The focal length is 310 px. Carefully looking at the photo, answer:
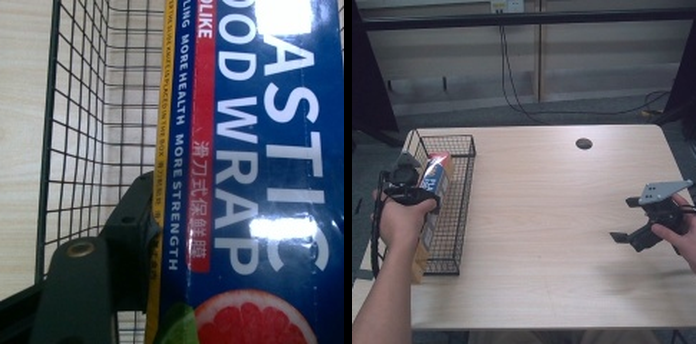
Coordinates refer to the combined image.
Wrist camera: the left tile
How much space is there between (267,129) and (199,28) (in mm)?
34

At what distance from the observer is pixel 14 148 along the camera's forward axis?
0.700 feet

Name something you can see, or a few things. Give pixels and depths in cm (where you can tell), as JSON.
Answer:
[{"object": "wire basket", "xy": [95, 108]}, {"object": "food wrap box", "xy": [267, 178], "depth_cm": 7.3}]

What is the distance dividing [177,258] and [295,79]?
5.5cm

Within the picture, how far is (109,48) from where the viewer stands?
213 millimetres

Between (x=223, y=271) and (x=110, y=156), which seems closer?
(x=223, y=271)

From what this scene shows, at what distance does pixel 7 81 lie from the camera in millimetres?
217

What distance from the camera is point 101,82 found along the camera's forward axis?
0.692 ft

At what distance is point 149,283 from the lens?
7.4 centimetres

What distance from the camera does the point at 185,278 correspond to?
68 mm

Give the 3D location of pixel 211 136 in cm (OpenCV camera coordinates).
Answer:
(1.0, -0.9, 7.6)

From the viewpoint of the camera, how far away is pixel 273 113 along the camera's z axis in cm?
7.7

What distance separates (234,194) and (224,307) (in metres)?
0.025

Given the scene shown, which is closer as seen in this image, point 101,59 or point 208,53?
point 208,53

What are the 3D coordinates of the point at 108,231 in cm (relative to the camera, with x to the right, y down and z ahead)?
(-1.4, 1.3, 7.2)

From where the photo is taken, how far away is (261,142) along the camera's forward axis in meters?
0.075

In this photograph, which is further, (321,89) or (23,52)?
(23,52)

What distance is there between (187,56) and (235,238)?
0.049 meters
